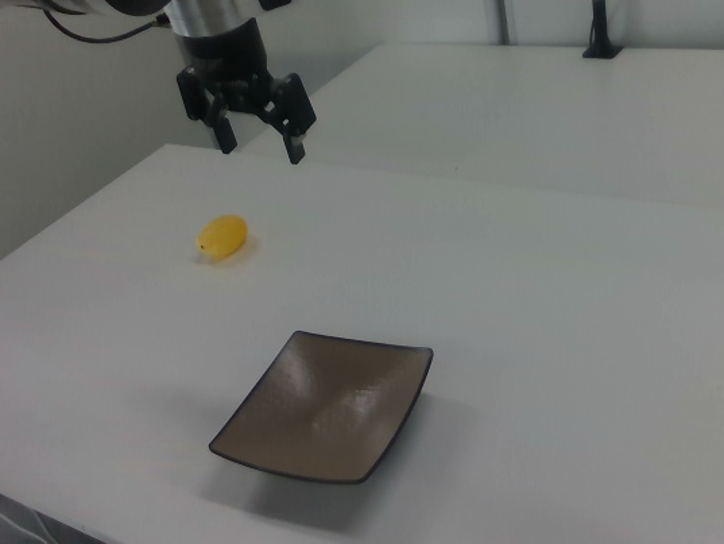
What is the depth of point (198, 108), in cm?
90.3
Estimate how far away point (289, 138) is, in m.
0.88
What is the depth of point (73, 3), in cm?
68.7
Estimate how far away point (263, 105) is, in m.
0.86
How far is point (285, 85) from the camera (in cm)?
82.9
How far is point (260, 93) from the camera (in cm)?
84.5
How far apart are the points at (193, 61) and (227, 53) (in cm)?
4.2
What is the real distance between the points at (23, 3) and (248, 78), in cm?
21.4
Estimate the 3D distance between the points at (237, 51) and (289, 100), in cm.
6.9
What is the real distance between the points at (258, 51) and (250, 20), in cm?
3.1
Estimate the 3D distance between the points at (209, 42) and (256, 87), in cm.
6.7
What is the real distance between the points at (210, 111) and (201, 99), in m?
0.04
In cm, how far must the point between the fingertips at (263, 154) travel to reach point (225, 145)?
4.5
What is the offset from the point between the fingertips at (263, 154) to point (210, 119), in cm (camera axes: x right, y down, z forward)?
-5.3, -3.7, -2.2
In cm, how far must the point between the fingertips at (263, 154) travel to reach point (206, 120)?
7.1
